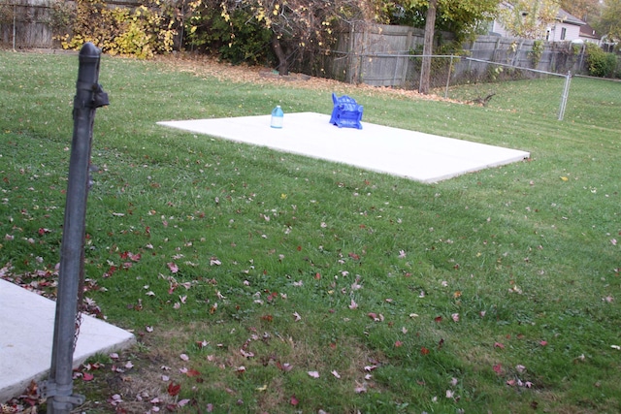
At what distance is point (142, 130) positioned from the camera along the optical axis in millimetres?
8898

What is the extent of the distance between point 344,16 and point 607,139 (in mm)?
8309

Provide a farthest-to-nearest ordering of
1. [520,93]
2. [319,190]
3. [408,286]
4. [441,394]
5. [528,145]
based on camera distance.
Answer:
[520,93], [528,145], [319,190], [408,286], [441,394]

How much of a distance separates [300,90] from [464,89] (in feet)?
28.4

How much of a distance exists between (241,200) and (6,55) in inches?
470

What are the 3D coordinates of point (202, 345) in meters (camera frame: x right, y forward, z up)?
(-0.58, 3.55, -0.75)

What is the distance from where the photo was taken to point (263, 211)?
5.92 metres

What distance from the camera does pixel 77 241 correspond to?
2.16 m

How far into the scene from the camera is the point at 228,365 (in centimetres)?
339

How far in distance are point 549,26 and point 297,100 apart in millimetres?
39176

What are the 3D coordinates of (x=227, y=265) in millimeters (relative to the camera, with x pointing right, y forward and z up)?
(-581, 4621, -408)

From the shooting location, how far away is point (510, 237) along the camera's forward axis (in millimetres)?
5965

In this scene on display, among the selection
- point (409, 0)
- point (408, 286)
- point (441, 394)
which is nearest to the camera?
point (441, 394)

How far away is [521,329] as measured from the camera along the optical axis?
4.15 m

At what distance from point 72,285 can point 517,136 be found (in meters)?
11.3

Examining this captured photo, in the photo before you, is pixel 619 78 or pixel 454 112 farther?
pixel 619 78

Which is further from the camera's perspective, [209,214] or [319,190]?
[319,190]

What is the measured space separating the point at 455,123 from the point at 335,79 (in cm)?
711

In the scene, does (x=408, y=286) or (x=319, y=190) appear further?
(x=319, y=190)

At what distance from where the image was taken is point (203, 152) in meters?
7.99

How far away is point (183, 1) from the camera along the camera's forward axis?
17.4 m

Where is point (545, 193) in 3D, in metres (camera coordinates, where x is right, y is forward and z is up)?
(2.80, 7.84, 0.16)

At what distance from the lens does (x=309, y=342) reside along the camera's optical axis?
3707 millimetres
